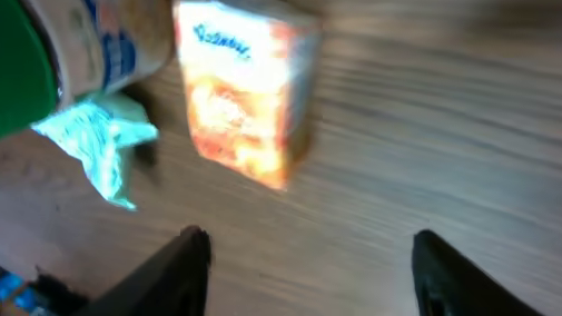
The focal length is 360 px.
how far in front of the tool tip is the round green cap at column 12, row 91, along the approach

That'd be 4.0 cm.

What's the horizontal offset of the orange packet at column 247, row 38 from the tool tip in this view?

From here, 2.5 cm left.

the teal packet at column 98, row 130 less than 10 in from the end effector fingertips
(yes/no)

yes

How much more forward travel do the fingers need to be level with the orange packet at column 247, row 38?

Approximately 5.5 cm.

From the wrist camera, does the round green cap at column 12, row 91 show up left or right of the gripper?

My answer: left.

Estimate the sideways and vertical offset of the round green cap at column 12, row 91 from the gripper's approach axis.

Move 10.3 cm left and 2.8 cm up.

